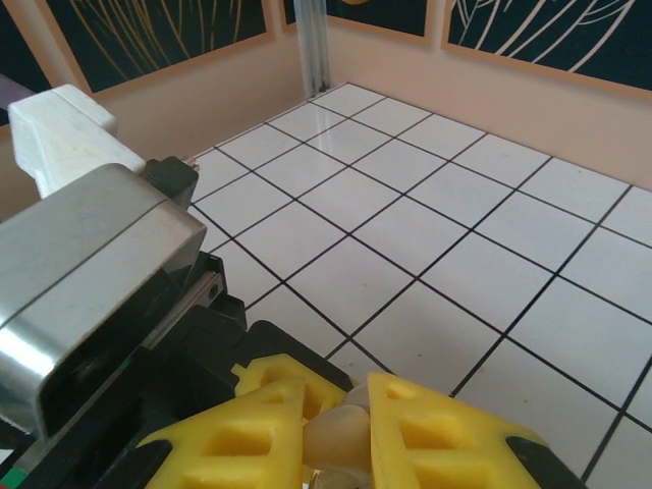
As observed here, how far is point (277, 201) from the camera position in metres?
0.53

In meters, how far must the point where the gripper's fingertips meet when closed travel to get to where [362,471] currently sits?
0.02

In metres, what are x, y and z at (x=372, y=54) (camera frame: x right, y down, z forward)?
(0.081, -0.338, 0.697)

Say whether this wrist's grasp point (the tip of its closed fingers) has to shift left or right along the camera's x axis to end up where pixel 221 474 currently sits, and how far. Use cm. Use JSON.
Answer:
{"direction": "left", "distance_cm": 1.7}

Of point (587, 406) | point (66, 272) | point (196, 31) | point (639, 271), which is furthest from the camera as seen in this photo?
point (196, 31)

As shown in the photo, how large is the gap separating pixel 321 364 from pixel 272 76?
2.364ft

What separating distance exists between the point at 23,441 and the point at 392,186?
1.579 ft

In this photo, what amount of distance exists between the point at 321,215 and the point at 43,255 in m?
0.45

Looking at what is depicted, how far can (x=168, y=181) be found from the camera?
9.1 centimetres

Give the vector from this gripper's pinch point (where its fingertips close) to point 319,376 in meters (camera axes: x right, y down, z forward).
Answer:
(-0.004, 0.007, 0.036)

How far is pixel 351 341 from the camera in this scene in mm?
373

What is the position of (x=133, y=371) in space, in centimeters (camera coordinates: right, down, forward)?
(-5.4, 3.5, 11.3)

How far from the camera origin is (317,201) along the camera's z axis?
1.723 ft

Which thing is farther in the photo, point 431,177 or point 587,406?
point 431,177

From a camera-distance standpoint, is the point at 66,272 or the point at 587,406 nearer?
the point at 66,272

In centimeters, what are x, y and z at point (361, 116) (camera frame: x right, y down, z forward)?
(6.0, -22.2, 67.5)

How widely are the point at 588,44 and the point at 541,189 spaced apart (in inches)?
6.66

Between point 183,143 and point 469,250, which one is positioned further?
point 183,143

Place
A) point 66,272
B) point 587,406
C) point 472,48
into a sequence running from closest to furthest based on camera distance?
point 66,272
point 587,406
point 472,48

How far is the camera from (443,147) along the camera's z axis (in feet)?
1.93

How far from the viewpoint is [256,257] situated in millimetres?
462

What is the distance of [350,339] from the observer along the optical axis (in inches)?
14.77

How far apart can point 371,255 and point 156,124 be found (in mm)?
428

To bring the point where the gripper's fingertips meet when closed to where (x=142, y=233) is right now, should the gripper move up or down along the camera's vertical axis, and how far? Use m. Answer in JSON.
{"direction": "up", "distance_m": 0.037}

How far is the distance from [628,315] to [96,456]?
0.43 m

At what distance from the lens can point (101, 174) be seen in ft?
0.24

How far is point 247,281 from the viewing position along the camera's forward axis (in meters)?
0.44
